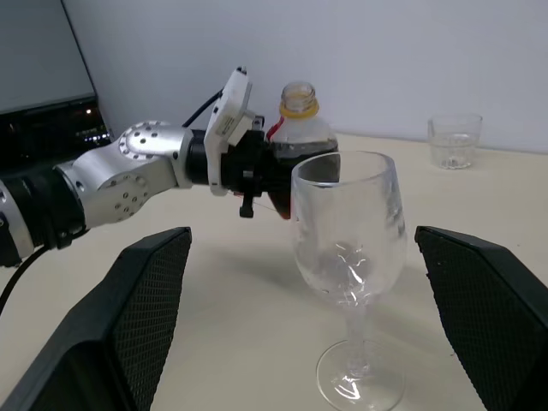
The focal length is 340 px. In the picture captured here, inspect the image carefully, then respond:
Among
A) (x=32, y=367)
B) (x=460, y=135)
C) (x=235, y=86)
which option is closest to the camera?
(x=32, y=367)

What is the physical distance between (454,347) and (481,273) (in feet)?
0.076

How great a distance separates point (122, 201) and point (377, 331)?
0.852ft

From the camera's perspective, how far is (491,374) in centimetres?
6.9

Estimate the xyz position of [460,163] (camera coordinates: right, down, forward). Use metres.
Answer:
(0.325, -0.066, 0.572)

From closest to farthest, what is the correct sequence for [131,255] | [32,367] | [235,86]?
[32,367] < [131,255] < [235,86]

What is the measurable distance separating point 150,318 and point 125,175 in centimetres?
25.9

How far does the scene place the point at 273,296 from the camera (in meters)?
0.365

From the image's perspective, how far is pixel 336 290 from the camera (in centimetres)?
20.1

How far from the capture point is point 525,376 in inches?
2.40

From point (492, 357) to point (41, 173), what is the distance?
1.076ft

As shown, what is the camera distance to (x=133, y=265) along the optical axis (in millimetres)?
71

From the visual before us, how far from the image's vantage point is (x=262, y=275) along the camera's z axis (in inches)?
15.68

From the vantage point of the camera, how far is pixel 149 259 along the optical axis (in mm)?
72

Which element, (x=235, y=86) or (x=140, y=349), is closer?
(x=140, y=349)

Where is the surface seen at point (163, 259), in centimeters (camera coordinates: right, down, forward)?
(-2.5, 1.3, 7.9)

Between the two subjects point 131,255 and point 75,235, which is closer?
point 131,255

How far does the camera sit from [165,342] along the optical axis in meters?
0.078

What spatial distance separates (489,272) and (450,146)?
1.882 ft

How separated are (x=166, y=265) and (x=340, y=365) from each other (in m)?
0.245

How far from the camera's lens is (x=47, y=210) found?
274mm

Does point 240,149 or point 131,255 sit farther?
point 240,149

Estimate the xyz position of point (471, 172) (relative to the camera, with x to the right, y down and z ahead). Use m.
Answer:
(0.333, -0.049, 0.554)
